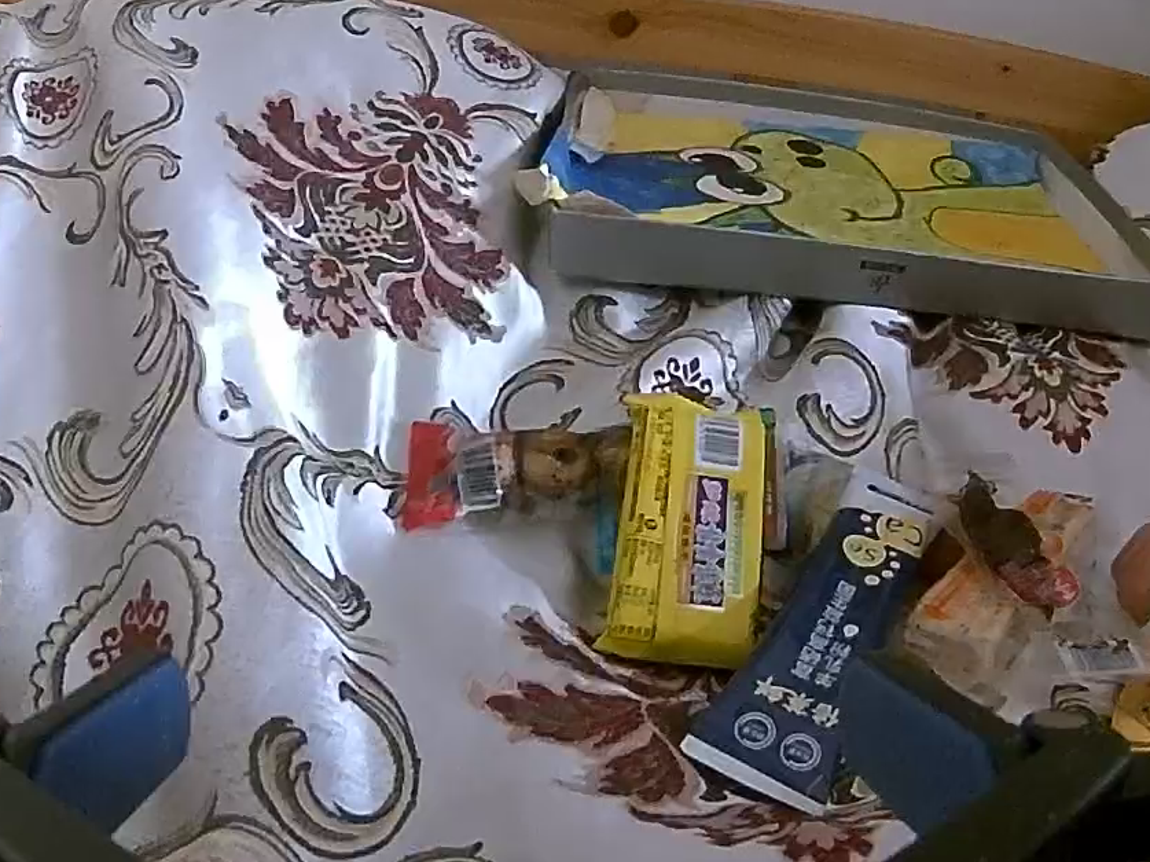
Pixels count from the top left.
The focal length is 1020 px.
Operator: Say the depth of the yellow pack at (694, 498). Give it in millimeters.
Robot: 357 millimeters
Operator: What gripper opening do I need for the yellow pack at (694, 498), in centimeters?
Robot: 5.1 centimeters
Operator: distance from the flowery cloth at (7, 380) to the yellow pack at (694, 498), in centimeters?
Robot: 25.2 centimeters
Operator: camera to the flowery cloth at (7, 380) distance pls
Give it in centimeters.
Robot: 33.7 centimeters
